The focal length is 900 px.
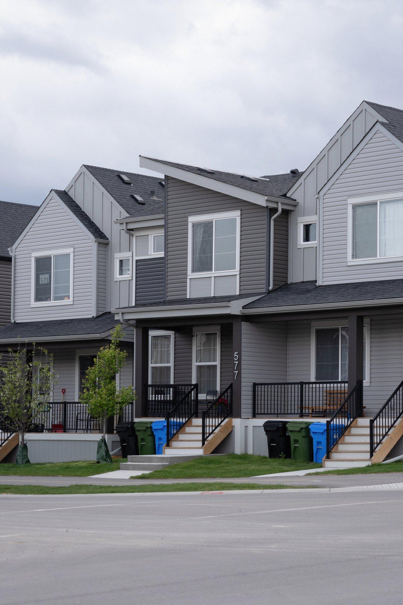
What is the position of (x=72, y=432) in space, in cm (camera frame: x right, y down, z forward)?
(-409, 412, 2853)

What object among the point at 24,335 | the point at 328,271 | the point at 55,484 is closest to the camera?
the point at 55,484

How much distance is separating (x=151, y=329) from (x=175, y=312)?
11.7 feet

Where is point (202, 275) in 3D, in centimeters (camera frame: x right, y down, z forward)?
(2, -80, 2694)

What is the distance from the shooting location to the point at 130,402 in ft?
83.0

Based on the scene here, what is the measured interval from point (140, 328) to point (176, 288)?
1.86 metres

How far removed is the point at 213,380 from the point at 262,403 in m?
2.65

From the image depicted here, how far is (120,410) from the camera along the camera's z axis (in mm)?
25234

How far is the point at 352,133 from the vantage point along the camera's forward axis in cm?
2605

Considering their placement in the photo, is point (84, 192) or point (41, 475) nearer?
point (41, 475)

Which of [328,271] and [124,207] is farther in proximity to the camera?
[124,207]

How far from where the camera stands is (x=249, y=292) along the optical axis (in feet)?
84.8

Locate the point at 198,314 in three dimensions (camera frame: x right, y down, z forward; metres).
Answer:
(-0.08, 0.33, 24.84)

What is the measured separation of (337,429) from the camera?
72.0ft

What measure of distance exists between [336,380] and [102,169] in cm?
1376

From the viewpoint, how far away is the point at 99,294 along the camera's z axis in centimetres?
3084

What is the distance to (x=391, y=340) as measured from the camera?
77.7 ft

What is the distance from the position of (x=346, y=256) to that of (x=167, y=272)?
20.0 ft

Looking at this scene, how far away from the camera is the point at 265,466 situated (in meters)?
21.7

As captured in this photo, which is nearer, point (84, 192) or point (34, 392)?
point (34, 392)

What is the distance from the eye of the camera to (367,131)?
25.7m

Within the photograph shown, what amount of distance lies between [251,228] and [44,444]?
9.48 metres

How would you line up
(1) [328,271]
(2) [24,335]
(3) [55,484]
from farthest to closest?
(2) [24,335] > (1) [328,271] > (3) [55,484]
